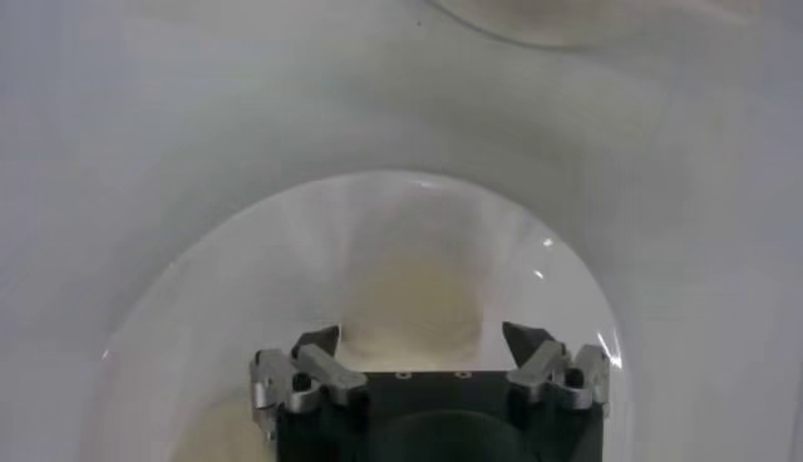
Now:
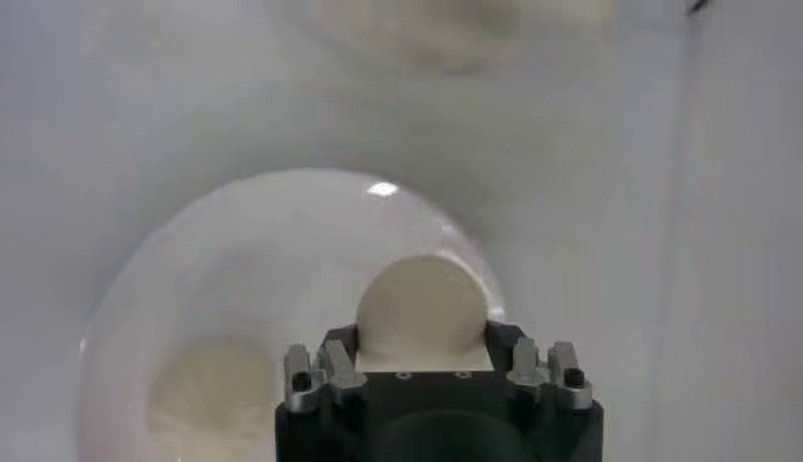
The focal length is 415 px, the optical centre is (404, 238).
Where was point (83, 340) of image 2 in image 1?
[90, 385]
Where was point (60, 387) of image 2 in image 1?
[59, 444]
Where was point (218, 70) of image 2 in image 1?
[278, 33]
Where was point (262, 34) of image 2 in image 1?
out of view
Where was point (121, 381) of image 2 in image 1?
[137, 439]
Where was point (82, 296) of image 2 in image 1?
[91, 326]
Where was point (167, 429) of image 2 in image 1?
out of view
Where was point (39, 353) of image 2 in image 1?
[33, 399]
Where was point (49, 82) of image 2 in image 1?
[58, 39]
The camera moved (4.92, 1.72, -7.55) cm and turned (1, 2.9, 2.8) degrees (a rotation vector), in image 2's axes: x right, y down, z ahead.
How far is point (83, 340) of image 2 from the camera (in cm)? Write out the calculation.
Match in image 1: (90, 385)
Lens distortion: small
Without the rotation = (90, 385) rotated by (-1, -2.9, -2.8) degrees = (62, 416)
Disparity in y = 416 − 340 = 76 px
Pixels from centre = 416 − 238 = 178 px
Depth = (focal length × move down − pixels from centre × move ahead) / disparity = (415 × 1.72 − 178 × (-7.55)) / 76 = (713.8 − (-1343.9)) / 76 = 2057.7 / 76 = 27.1 cm
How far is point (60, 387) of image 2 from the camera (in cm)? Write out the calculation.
Match in image 1: (59, 444)
Lens distortion: small
Without the rotation = (59, 444) rotated by (-1, -2.9, -2.8) degrees = (30, 481)
Disparity in y = 481 − 387 = 94 px
Pixels from centre = 481 − 238 = 243 px
Depth = (focal length × move down − pixels from centre × move ahead) / disparity = (415 × 1.72 − 243 × (-7.55)) / 94 = (713.8 − (-1834.65)) / 94 = 2548.45 / 94 = 27.1 cm
